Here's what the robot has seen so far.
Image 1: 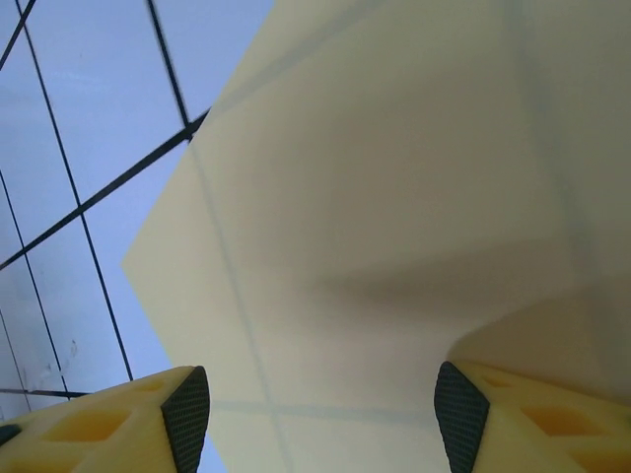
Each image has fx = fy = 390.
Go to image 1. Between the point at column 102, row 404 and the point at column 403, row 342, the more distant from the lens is the point at column 403, row 342.
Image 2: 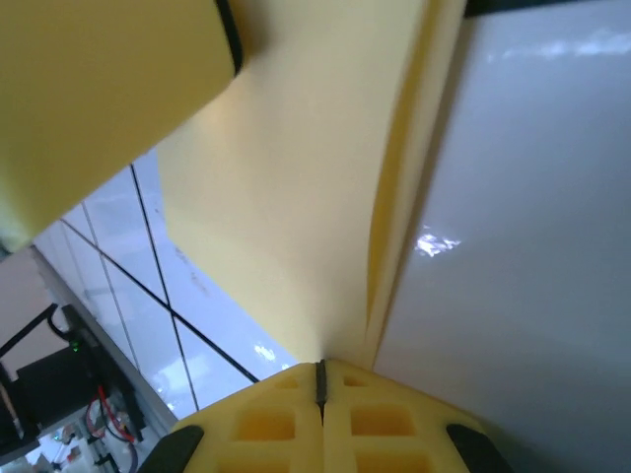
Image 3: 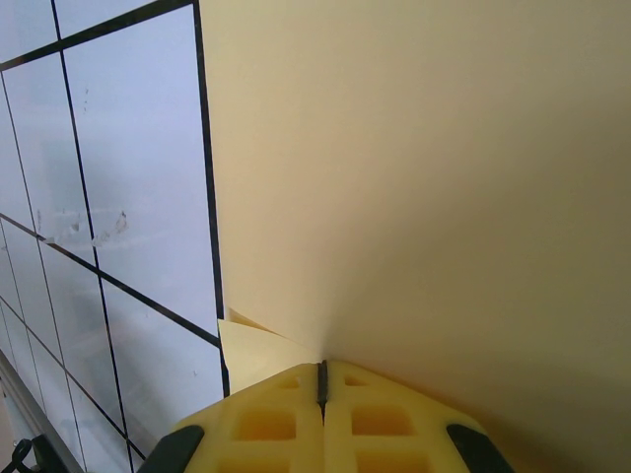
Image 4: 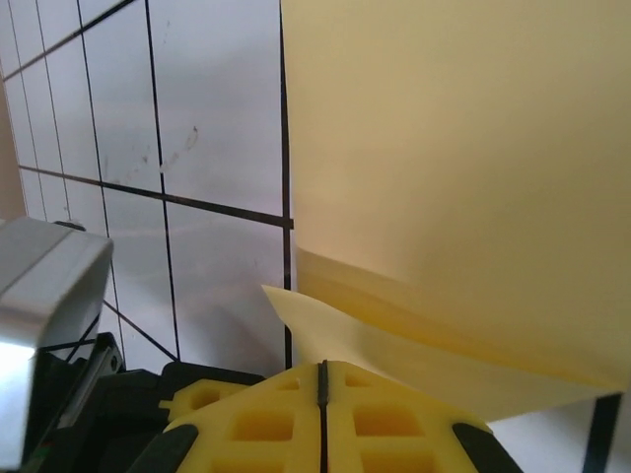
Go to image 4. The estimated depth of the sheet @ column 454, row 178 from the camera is 95 mm.
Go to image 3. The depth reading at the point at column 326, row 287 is 89 mm.
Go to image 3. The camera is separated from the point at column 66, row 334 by 255 mm.
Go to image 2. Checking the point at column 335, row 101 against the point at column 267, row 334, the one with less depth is the point at column 335, row 101.
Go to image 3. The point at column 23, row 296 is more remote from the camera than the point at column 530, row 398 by 259 mm.
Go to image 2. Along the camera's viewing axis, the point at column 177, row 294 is 157 mm out.
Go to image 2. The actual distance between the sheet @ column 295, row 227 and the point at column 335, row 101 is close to 29 mm.
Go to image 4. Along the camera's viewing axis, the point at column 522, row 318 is 89 mm out.
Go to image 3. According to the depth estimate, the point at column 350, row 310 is 86 mm from the camera.
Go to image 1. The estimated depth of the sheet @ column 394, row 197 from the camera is 93 mm.
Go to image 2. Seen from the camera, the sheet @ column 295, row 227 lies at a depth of 84 mm.
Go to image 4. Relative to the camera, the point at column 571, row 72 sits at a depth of 75 mm.
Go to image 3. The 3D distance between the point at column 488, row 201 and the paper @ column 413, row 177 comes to 14 mm.
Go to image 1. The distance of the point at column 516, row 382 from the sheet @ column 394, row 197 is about 46 mm.
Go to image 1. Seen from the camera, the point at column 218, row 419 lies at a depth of 154 mm.
